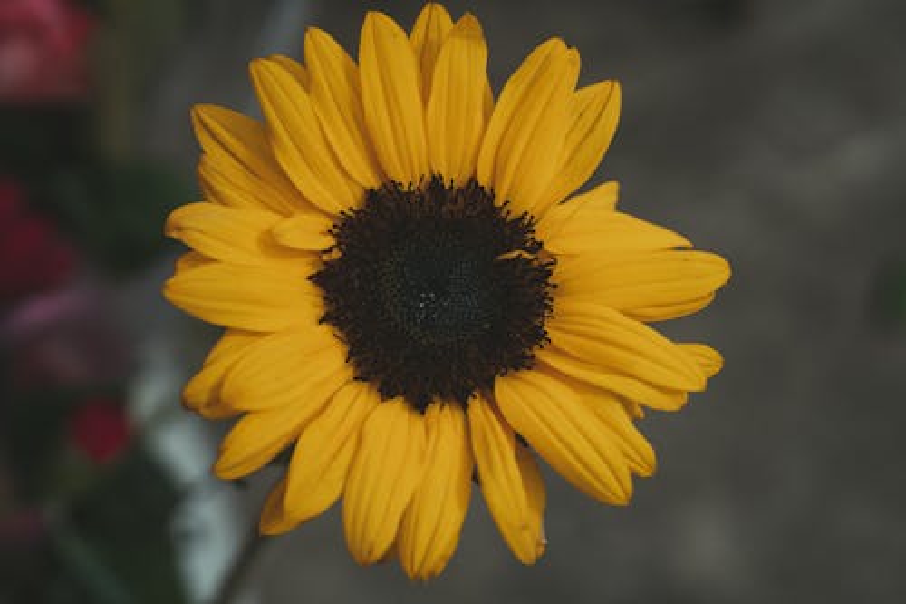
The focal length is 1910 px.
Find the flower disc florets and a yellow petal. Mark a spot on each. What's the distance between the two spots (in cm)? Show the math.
Flower disc florets: pixel (435, 291), depth ≈ 44.0 cm
Yellow petal: pixel (644, 282), depth ≈ 41.1 cm
Gap across the image ≈ 4.5 cm
Depth gap = 44.0 - 41.1 = 2.9 cm
Distance = sqrt(gap across the image^2 + depth gap^2) = sqrt(4.5^2 + 2.9^2) = 5.4 cm
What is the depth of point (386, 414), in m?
0.413
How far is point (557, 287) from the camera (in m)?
0.422
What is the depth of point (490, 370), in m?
0.424
